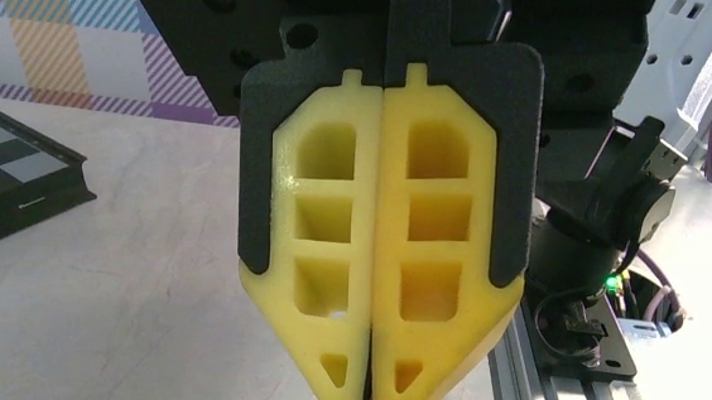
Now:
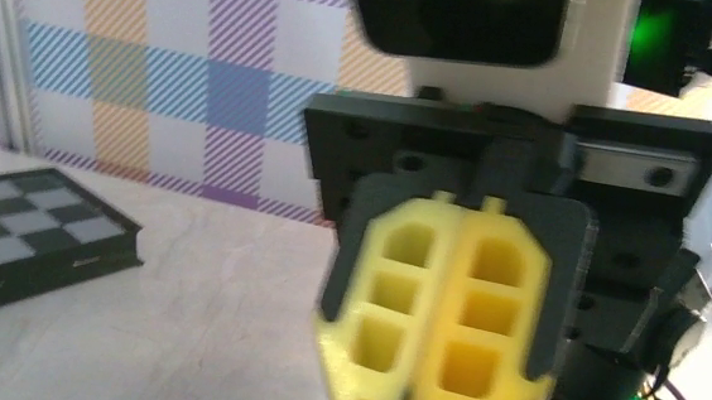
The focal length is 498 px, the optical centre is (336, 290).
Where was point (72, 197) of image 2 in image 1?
[4, 133]
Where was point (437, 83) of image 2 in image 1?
out of view
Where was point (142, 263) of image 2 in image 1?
[94, 196]
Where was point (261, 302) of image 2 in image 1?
[225, 222]
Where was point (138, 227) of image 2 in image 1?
[81, 158]
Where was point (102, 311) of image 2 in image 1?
[59, 252]
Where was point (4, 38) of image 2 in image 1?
out of view
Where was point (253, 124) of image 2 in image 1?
hidden
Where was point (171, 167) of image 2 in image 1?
[113, 87]
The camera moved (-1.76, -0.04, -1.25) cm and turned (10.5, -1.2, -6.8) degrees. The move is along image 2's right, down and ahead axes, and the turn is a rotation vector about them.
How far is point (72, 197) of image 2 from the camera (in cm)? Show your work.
Match in image 1: (4, 133)
Lens distortion: small
Without the rotation = (4, 133) rotated by (-10.5, 1.2, 6.8) degrees = (48, 195)
Parallax in x = 48 - 72 = -24 px
Pixels from centre = 48 - 336 = -288 px
Depth = (focal length · move right - pixels from centre · move ahead) / parallax = (498 · (-1.76) - (-288) · (-1.25)) / (-24) = (-876.48 - 360) / (-24) = -1236.48 / (-24) = 51.5 cm
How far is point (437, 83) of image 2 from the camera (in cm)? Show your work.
Match in image 1: out of view, so can't triangulate
Estimated depth ≈ 14.0 cm
